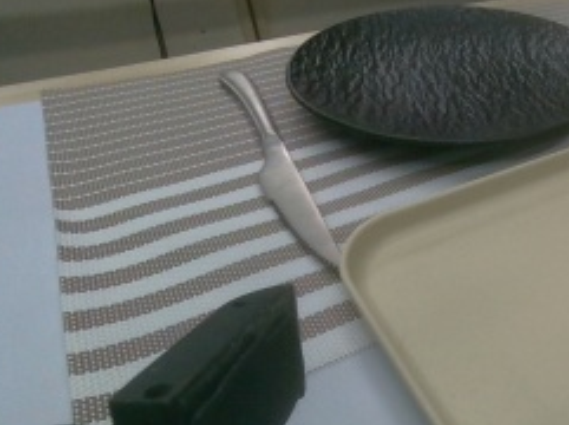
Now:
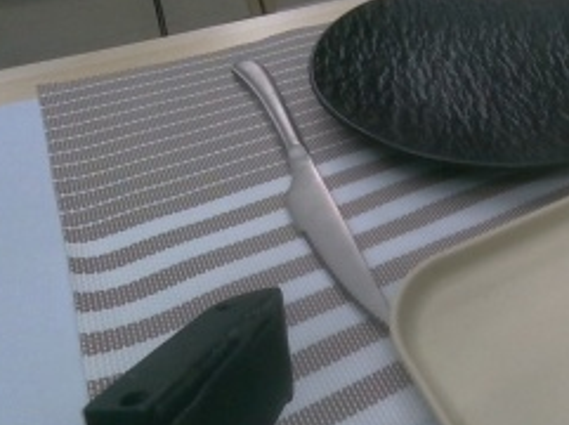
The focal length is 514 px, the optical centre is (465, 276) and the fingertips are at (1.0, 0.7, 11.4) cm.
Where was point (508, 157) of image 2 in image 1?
[459, 137]
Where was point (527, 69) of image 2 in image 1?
[485, 76]
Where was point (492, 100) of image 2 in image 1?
[451, 99]
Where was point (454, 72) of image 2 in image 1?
[419, 78]
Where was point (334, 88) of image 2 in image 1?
[307, 86]
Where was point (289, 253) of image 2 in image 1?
[257, 219]
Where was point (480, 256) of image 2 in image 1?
[429, 215]
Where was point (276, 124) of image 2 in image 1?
[255, 120]
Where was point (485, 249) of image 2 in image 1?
[433, 209]
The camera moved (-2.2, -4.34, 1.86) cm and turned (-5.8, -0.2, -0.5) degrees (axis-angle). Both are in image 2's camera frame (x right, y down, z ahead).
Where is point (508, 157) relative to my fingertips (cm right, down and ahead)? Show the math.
Same point in image 1: (459, 137)
Lens distortion: small
Without the rotation = (459, 137) rotated by (5.8, 0.2, 0.5) degrees = (462, 79)
Parallax in y = 79 - 157 = -78 px
Pixels from centre = 79 - 276 = -197 px
Depth = (focal length · move down - pixels from centre · move ahead) / parallax = (514 · (-4.34) - (-197) · 1.86) / (-78) = (-2230.76 - (-366.42)) / (-78) = -1864.34 / (-78) = 23.9 cm
Right of the camera = (x - centre x) · depth / focal length = (508 - 465) · 23.9 / 514 = 2.0 cm
Down from the camera = (y - centre y) · depth / focal length = (157 - 276) · 23.9 / 514 = -5.5 cm
From the fingertips = (right, down, depth) - fingertips = (2.0, -5.5, 23.9) - (1.0, 0.7, 11.4) = (1.0, -6.2, 12.5) cm
If I closed now, would that point be between the fingertips? no
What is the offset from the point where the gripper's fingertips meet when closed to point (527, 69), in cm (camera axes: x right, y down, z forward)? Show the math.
Same point in image 1: (485, 76)
Lens distortion: small
Without the rotation = (485, 76) rotated by (5.8, 0.2, 0.5) degrees = (490, 14)
Parallax in y = 14 - 69 = -55 px
Pixels from centre = 14 - 276 = -262 px
Depth = (focal length · move down - pixels from centre · move ahead) / parallax = (514 · (-4.34) - (-262) · 1.86) / (-55) = (-2230.76 - (-487.32)) / (-55) = -1743.44 / (-55) = 31.7 cm
Right of the camera = (x - centre x) · depth / focal length = (527 - 465) · 31.7 / 514 = 3.8 cm
Down from the camera = (y - centre y) · depth / focal length = (69 - 276) · 31.7 / 514 = -12.8 cm
From the fingertips = (right, down, depth) - fingertips = (3.8, -12.8, 31.7) - (1.0, 0.7, 11.4) = (2.8, -13.5, 20.3) cm
If I closed now, would that point be between the fingertips? no
